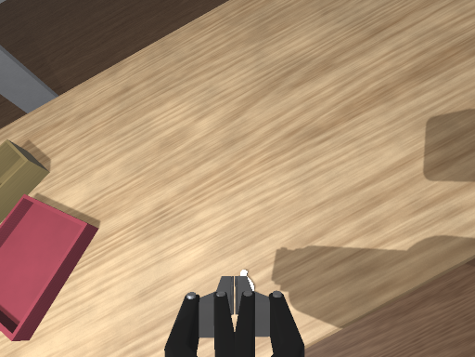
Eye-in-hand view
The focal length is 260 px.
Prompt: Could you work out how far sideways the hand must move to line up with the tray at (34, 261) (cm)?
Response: left by 23.7 centimeters

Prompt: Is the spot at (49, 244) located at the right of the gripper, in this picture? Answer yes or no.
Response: no

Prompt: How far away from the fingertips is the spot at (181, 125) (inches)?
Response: around 9.9 inches

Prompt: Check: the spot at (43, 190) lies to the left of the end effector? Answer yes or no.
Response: yes

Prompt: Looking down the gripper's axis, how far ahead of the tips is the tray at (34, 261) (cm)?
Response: around 14.9 centimeters

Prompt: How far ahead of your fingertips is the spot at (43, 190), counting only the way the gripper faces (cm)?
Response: around 21.2 centimeters

